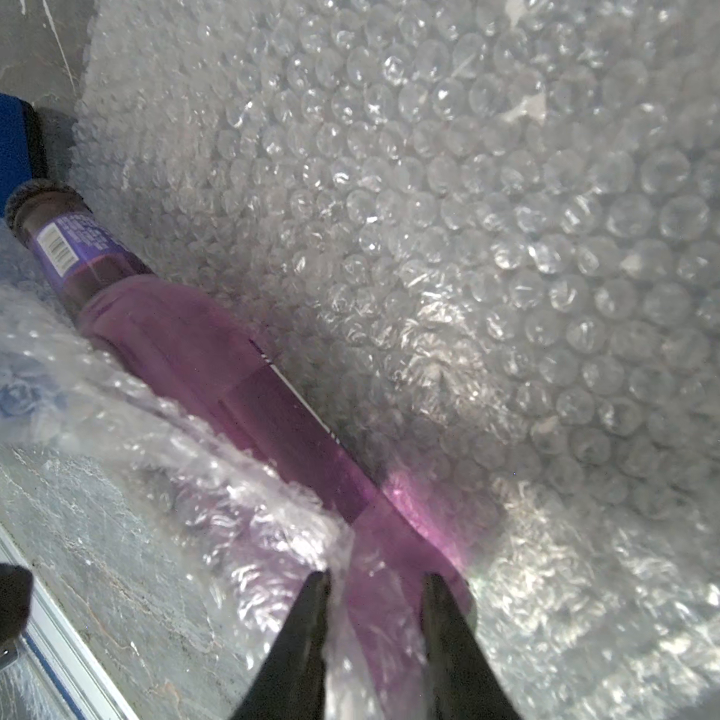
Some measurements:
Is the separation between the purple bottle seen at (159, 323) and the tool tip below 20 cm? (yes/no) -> Yes.
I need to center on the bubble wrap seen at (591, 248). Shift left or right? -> Right, as far as I can tell.
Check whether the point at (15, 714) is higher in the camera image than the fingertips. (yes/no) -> No.
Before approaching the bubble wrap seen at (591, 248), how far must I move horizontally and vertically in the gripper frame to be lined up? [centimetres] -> The sideways and vertical offset from the gripper's axis to the bubble wrap seen at (591, 248) is 5.3 cm right and 6.5 cm up.
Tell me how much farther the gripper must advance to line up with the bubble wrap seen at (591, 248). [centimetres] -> The bubble wrap seen at (591, 248) is 4.3 cm ahead.
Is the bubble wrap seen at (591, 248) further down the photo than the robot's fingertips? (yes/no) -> No.
